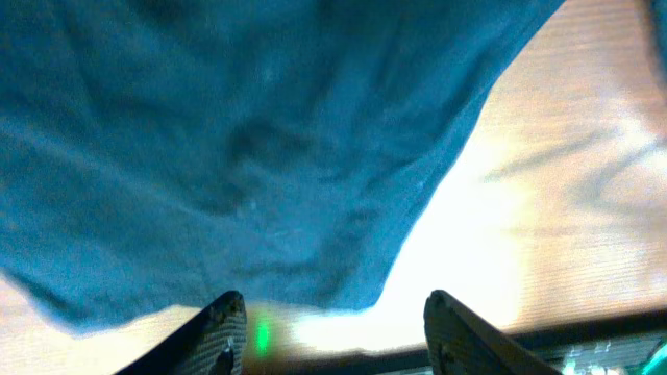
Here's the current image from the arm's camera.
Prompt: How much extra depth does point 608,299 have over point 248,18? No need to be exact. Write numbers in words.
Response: One hundred forty-eight millimetres.

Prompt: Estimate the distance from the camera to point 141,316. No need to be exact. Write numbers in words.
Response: Two hundred twenty-six millimetres.

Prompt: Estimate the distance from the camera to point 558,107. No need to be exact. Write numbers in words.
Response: One hundred sixty-two millimetres.

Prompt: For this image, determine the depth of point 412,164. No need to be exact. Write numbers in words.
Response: One hundred seventy millimetres.

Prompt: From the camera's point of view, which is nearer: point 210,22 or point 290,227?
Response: Point 210,22.

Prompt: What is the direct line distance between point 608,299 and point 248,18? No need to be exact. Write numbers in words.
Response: Three hundred thirty-three millimetres.

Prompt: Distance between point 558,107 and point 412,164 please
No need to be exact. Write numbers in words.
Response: Seventy-five millimetres.

